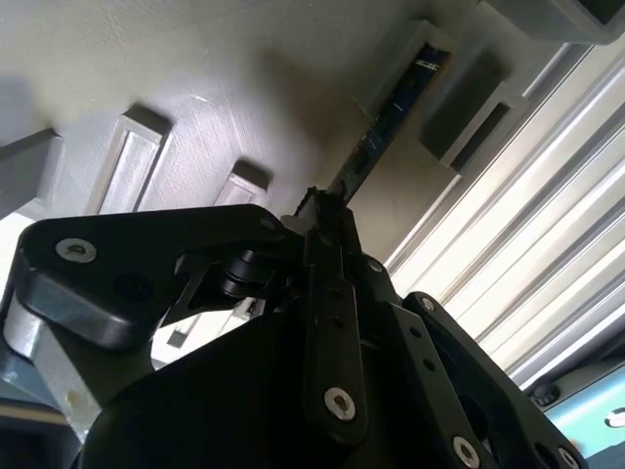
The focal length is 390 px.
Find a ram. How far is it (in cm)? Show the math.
Location: (389, 117)
Edges: (337, 194), (438, 48)
Size in pixels = √((438 − 337)² + (194 − 48)²) = 178 px
Actual size ≈ 6.2 cm
Depth = focal length × actual size / size in pixels = 390 × 6.2 / 178 = 13.6 cm
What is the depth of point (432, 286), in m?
0.22
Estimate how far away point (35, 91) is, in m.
0.15
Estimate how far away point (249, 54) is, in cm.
14.8
